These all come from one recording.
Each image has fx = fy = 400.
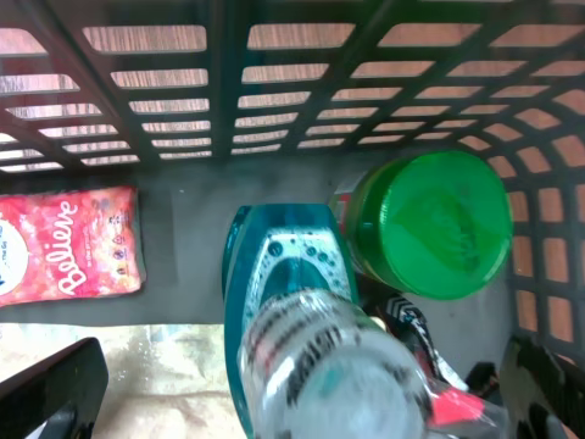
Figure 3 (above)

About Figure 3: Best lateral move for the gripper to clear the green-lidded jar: left.
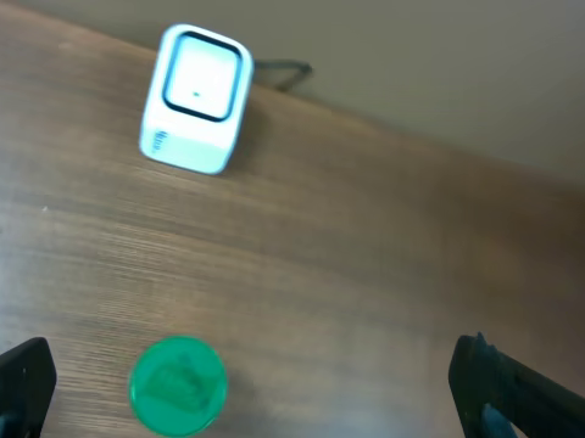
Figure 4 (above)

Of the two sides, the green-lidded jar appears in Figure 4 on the left.
